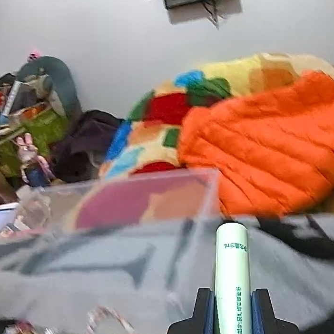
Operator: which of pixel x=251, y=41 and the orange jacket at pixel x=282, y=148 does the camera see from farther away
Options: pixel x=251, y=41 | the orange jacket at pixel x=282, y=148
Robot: pixel x=251, y=41
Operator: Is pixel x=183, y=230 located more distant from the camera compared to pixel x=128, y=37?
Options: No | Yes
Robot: No
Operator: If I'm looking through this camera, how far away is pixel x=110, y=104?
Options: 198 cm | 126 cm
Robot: 198 cm
